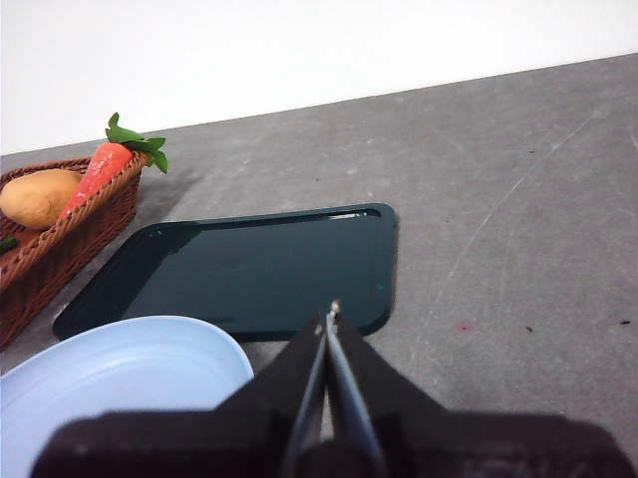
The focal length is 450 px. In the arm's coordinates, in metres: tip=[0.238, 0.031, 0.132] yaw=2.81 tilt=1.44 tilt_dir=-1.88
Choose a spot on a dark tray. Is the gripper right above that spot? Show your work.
Dark tray: pixel (260, 270)
Where the gripper would land: below the picture
Offset right in the picture ≈ -0.073 m
Offset up in the picture ≈ 0.217 m
Picture right, in the arm's axes = (cos(yaw), sin(yaw)) = (cos(2.81), sin(2.81)) = (-0.946, 0.326)
Picture up, in the arm's axes = (-sin(yaw), cos(yaw)) = (-0.326, -0.946)
Move = offset right × picture right + offset up × picture up = -0.073 × (-0.946, 0.326) + 0.217 × (-0.326, -0.946) = (-0.002, -0.229) m
Goal = tip + move = (0.238, 0.031) + (-0.002, -0.229) = (0.236, -0.198) m
Length of the move = √((-0.002)² + (-0.229)²) = 0.229 m
Lined up (within 0.02 m)? 0.229 ≥ 0.02, so no
